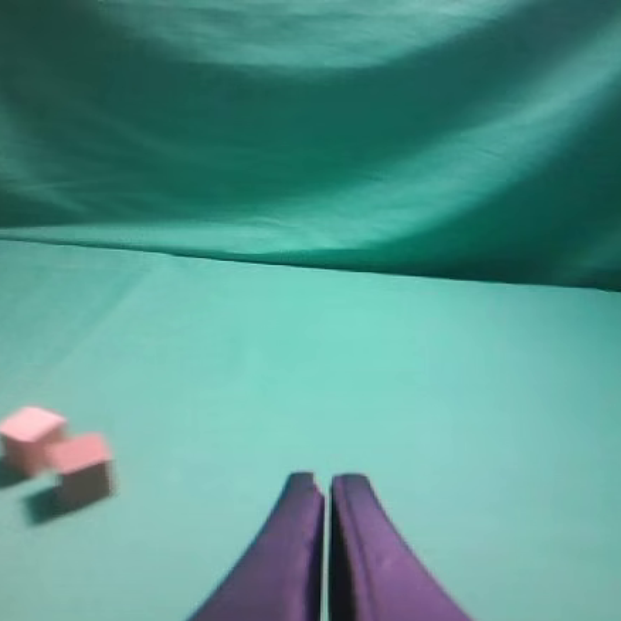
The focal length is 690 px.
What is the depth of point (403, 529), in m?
0.390
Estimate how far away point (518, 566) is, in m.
0.367
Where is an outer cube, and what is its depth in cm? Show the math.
Pixel: (80, 460)
Edges: (74, 438), (90, 500)
Apparent size = √((90 - 74)² + (500 - 438)²) = 64 px
Actual size ≈ 4.0 cm
Distance = focal length · actual size / apparent size = 690 · 4.0 / 64 = 43.1 cm
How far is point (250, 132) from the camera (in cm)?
73.1
